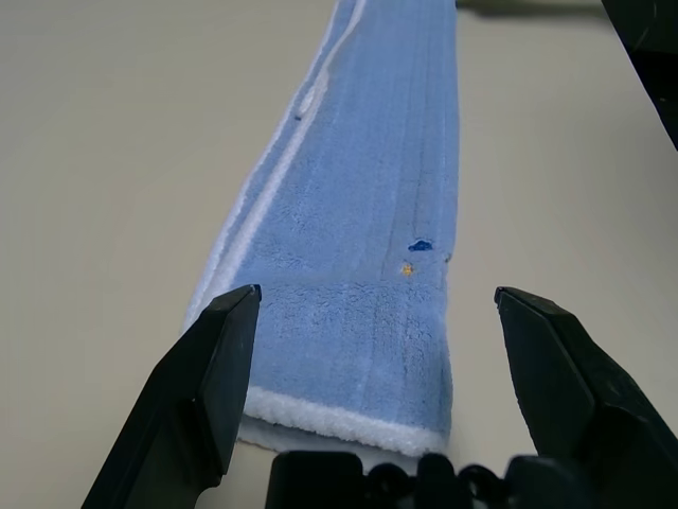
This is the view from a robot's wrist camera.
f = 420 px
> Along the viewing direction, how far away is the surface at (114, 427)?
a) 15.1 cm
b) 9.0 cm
a
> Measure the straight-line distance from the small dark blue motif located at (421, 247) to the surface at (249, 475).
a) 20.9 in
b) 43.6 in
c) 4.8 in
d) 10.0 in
c
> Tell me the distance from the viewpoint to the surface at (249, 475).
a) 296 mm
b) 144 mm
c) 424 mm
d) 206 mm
b
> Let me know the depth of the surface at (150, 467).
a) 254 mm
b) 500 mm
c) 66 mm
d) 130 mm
c
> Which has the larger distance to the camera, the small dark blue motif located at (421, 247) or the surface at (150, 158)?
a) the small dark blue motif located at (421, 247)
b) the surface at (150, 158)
b
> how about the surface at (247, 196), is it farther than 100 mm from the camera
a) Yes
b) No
a
